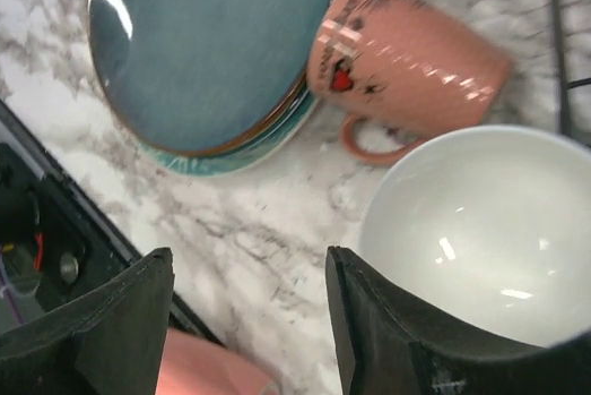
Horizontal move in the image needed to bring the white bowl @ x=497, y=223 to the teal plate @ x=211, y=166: left.
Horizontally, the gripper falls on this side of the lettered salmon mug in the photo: left
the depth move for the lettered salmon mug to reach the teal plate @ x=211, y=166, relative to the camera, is farther
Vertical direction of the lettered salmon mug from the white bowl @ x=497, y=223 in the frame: up
